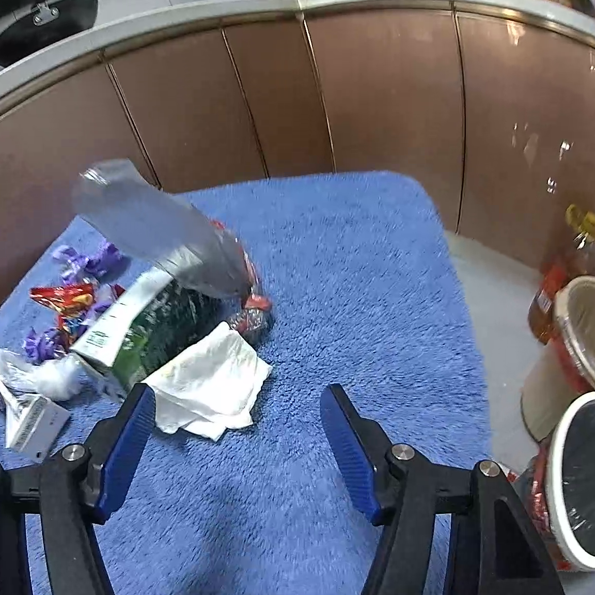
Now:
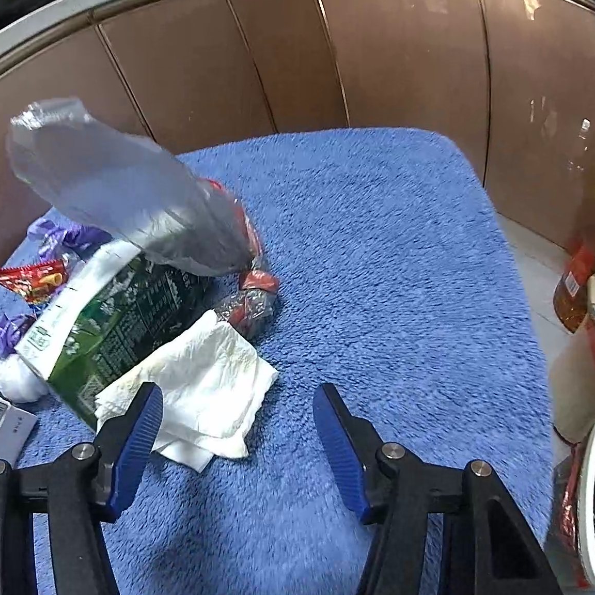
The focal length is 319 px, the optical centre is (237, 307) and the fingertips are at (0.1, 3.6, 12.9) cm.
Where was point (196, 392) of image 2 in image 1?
[213, 381]
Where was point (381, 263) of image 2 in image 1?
[349, 288]
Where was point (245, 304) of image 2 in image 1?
[247, 320]
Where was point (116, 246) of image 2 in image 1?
[155, 274]
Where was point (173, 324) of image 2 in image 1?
[191, 334]
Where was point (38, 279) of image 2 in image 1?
[71, 298]
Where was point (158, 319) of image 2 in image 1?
[182, 330]
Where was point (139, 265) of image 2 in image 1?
[171, 289]
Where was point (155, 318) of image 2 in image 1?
[180, 329]
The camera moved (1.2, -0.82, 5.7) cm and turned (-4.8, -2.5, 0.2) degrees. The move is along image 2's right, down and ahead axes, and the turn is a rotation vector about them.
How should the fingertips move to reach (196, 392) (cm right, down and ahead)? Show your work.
Same point in image 1: (213, 381)
Lens distortion: small
Corrected for the turn = (213, 381) rotated by (4.8, 2.5, -0.2) degrees = (227, 353)
Parallax in y = 353 − 392 = -39 px
Pixels from centre = 353 − 307 = 46 px
Depth = (focal length × move down − pixels from centre × move ahead) / parallax = (319 × (-0.82) − 46 × 5.7) / (-39) = (-261.58 − 262.2) / (-39) = -523.78 / (-39) = 13.4 cm
Right of the camera ≈ -1.8 cm
Down from the camera ≈ 3.7 cm
From the fingertips = (right, down, depth) − fingertips = (-1.8, 3.7, 13.4) − (0.1, 3.6, 12.9) = (-1.9, 0.1, 0.5) cm
Between the fingers? yes
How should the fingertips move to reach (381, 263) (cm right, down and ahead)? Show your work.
Same point in image 1: (349, 288)
Lens distortion: too large to triangulate
Estimated depth ≈ 17.1 cm
Right of the camera ≈ 8.4 cm
Down from the camera ≈ -2.6 cm
From the fingertips = (right, down, depth) − fingertips = (8.4, -2.6, 17.1) − (0.1, 3.6, 12.9) = (8.3, -6.2, 4.2) cm
Between the fingers? no
